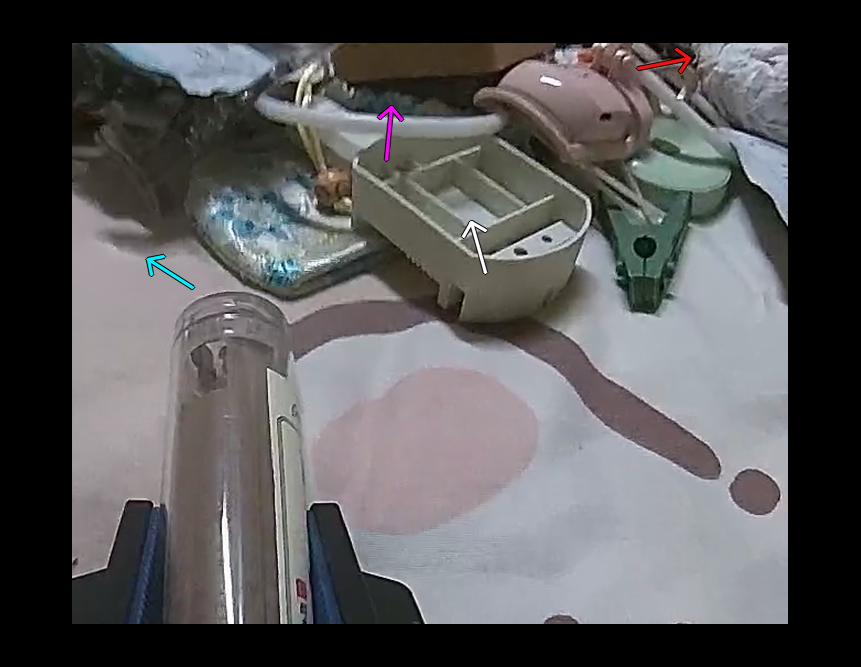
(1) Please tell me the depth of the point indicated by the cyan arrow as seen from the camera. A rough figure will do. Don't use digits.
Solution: Eighteen centimetres.
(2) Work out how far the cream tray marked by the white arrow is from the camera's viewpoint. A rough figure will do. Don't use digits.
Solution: Seventeen centimetres.
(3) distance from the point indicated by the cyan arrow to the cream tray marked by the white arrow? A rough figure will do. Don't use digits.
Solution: Nine centimetres.
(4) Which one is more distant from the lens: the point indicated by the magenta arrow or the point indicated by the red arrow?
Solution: The point indicated by the red arrow.
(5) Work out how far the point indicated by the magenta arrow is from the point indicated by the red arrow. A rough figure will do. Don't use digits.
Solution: Fourteen centimetres.
